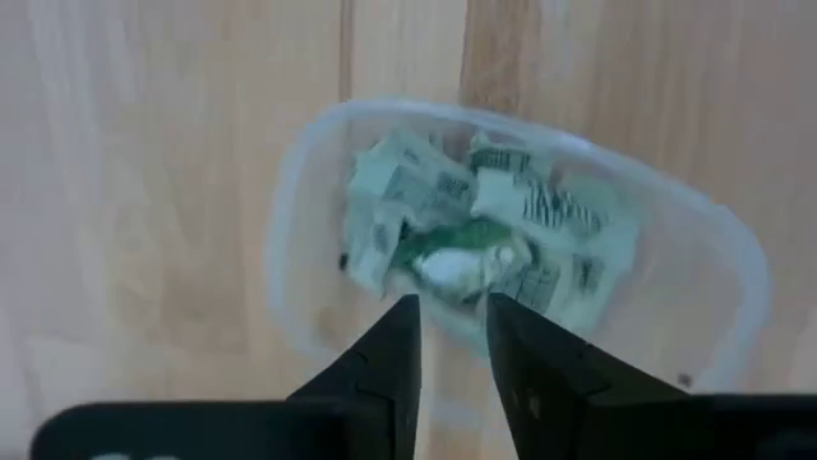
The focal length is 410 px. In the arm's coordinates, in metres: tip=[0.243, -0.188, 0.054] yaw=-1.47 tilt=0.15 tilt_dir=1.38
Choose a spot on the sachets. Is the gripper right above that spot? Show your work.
Sachets: pixel (512, 203)
Going straight down, the gripper lands at: (456, 257)
Offset right in the image: about 0.018 m
Offset up in the image: about 0.018 m
Image right, in the arm's axes = (cos(yaw), sin(yaw)) = (cos(-1.47), sin(-1.47)) = (0.101, -0.995)
Image up, in the arm's axes = (-sin(yaw), cos(yaw)) = (0.995, 0.101)
Move = offset right * image right + offset up * image up = 0.018 * (0.101, -0.995) + 0.018 * (0.995, 0.101) = (0.020, -0.016) m
Goal = tip + move = (0.243, -0.188) + (0.020, -0.016) = (0.263, -0.204) m
Length of the move = sqrt(0.020^2 + (-0.016)^2) = 0.026 m
Lined up (within 0.02 m)? 0.026 >= 0.02, so no
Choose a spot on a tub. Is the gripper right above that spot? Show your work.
Tub: pixel (296, 192)
Going straight down, the gripper lands at: (456, 257)
Offset right in the image: about -0.070 m
Offset up in the image: about 0.015 m
Image right, in the arm's axes = (cos(yaw), sin(yaw)) = (cos(-1.47), sin(-1.47)) = (0.101, -0.995)
Image up, in the arm's axes = (-sin(yaw), cos(yaw)) = (0.995, 0.101)
Move = offset right * image right + offset up * image up = -0.070 * (0.101, -0.995) + 0.015 * (0.995, 0.101) = (0.008, 0.071) m
Goal = tip + move = (0.243, -0.188) + (0.008, 0.071) = (0.251, -0.117) m
Length of the move = sqrt(0.008^2 + 0.071^2) = 0.071 m
Lined up (within 0.02 m)? 0.071 >= 0.02, so no
